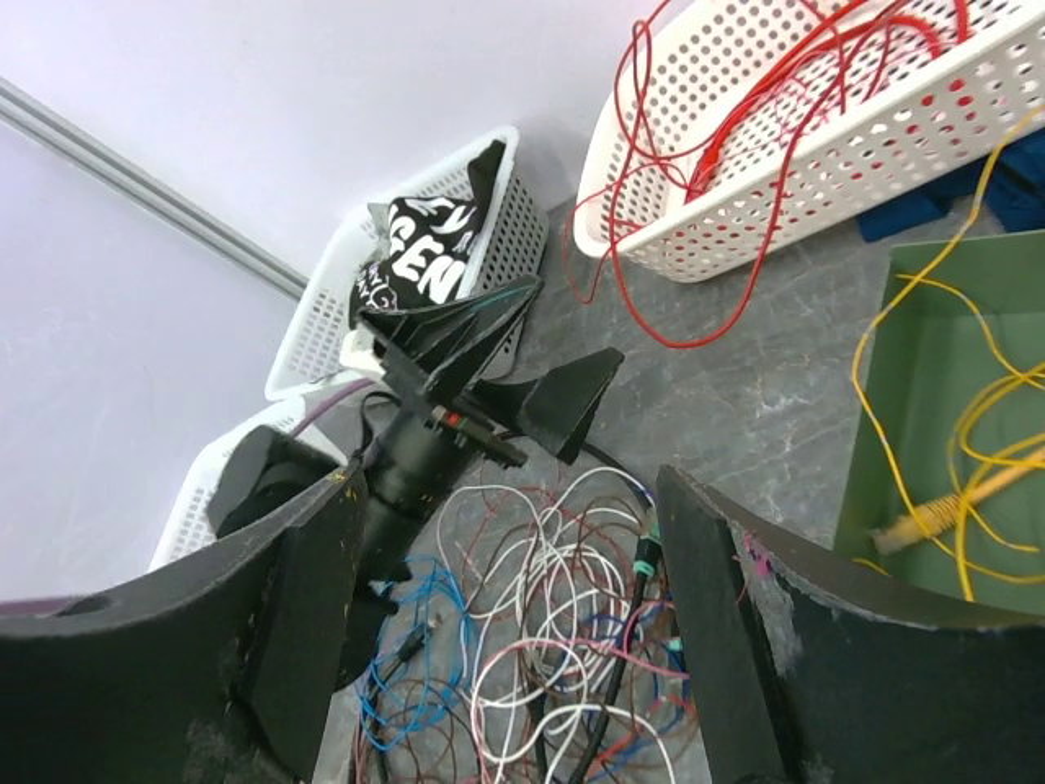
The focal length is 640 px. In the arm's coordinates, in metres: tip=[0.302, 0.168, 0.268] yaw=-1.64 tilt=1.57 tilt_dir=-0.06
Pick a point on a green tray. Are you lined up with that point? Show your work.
Green tray: pixel (931, 358)
Spot straight below the gripper: (874, 696)
Gap right in the image ~ 0.087 m
Gap up in the image ~ 0.156 m
Image right, in the arm's axes = (cos(yaw), sin(yaw)) = (cos(-1.64), sin(-1.64)) = (-0.069, -0.998)
Image up, in the arm's axes = (-sin(yaw), cos(yaw)) = (0.998, -0.069)
Move = gap right * image right + gap up * image up = 0.087 * (-0.069, -0.998) + 0.156 * (0.998, -0.069) = (0.150, -0.098) m
Goal = tip + move = (0.302, 0.168) + (0.150, -0.098) = (0.452, 0.070) m
Length of the move = sqrt(0.150**2 + (-0.098)**2) = 0.179 m
Lined up (within 0.02 m)? 0.179 >= 0.02, so no
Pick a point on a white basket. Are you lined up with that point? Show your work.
White basket: pixel (949, 106)
Spot straight below the gripper: (874, 696)
Gap right in the image ~ 0.146 m
Gap up in the image ~ 0.220 m
Image right, in the arm's axes = (cos(yaw), sin(yaw)) = (cos(-1.64), sin(-1.64)) = (-0.069, -0.998)
Image up, in the arm's axes = (-sin(yaw), cos(yaw)) = (0.998, -0.069)
Move = gap right * image right + gap up * image up = 0.146 * (-0.069, -0.998) + 0.220 * (0.998, -0.069) = (0.209, -0.161) m
Goal = tip + move = (0.302, 0.168) + (0.209, -0.161) = (0.511, 0.007) m
Length of the move = sqrt(0.209**2 + (-0.161)**2) = 0.264 m
Lined up (within 0.02 m)? 0.264 >= 0.02, so no
